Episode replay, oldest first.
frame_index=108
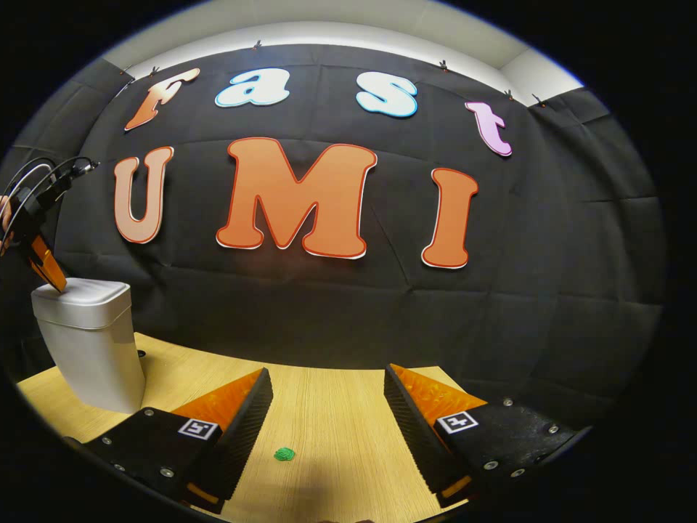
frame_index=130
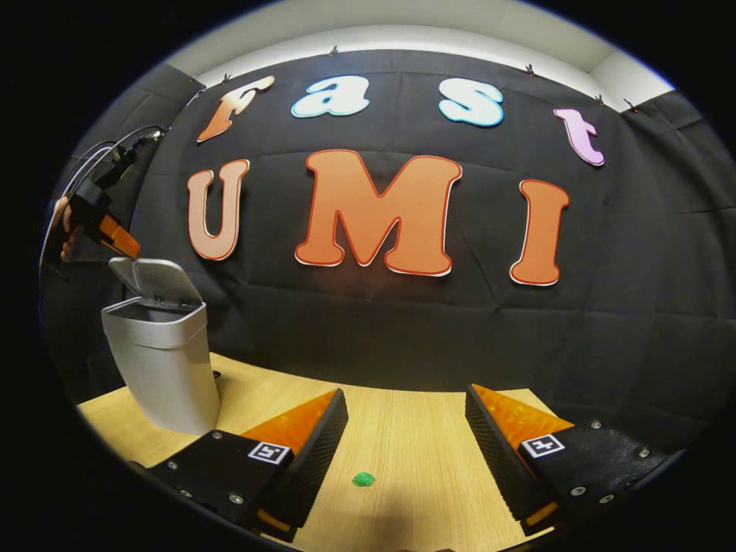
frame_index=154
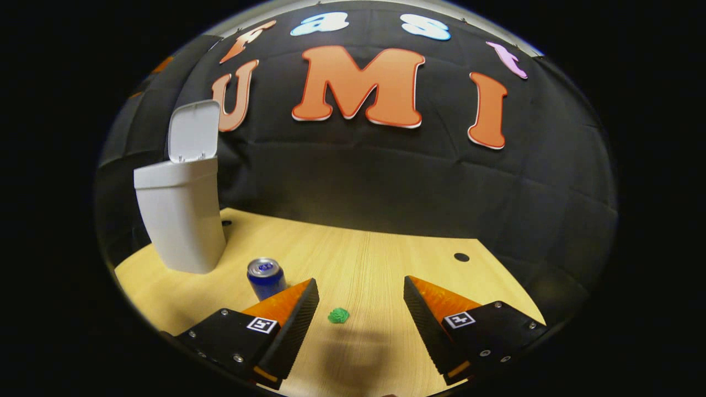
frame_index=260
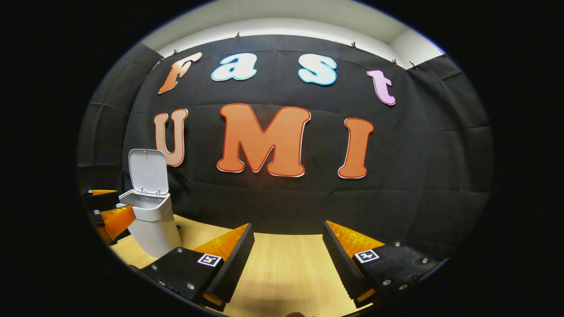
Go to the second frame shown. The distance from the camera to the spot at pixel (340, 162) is 0.53 m.
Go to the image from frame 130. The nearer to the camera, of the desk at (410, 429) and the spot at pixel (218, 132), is the desk at (410, 429).
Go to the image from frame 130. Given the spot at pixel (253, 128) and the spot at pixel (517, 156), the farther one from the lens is the spot at pixel (253, 128).
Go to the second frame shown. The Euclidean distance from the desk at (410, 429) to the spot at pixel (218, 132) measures 1.09 m.
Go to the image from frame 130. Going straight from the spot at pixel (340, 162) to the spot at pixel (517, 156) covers 0.44 m.
